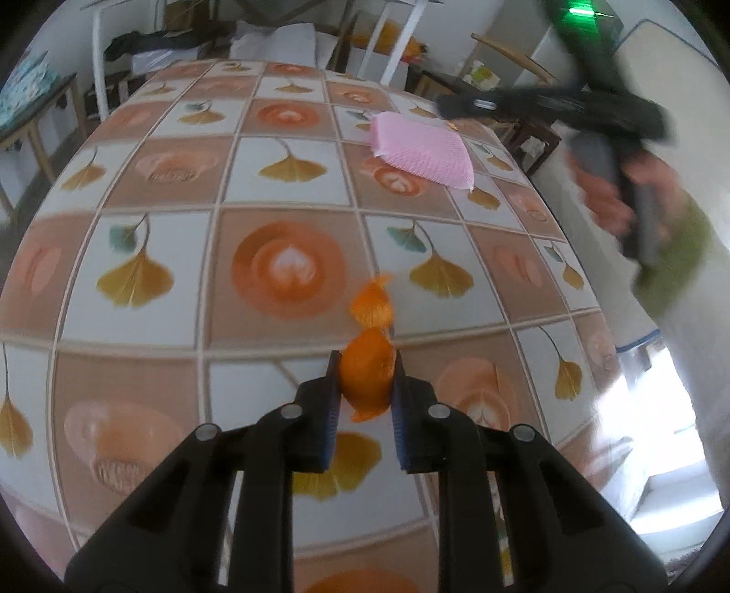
Does pixel (398, 340) sit beyond the 10 centimeters mark from the camera?
Yes
What depth would a depth sensor at the camera report for pixel (348, 210), in cm? Answer in a sentence.
I'd estimate 19.6 centimeters.
Let me check the distance from pixel (444, 330) to pixel (595, 247). (in cm) Answer in a sentence.
The distance is about 163.7 centimeters.
Is pixel (134, 304) less than 20 centimeters out from the lens?
Yes
From this vantage point, how far off is pixel (595, 247), in cm? Answer in a sentence.
It's roughly 118.7 centimeters from the lens.
What depth does the camera see pixel (199, 257) at, in cm? Tell me briefly.
14.1 centimeters from the camera.
Find the depth of pixel (444, 330). (in cm) Answer in a sentence.
The depth is 16.8 centimeters.
Estimate how far from the lens pixel (495, 247) is. (in cm) Tell me briefly.
23.3 centimeters from the camera.
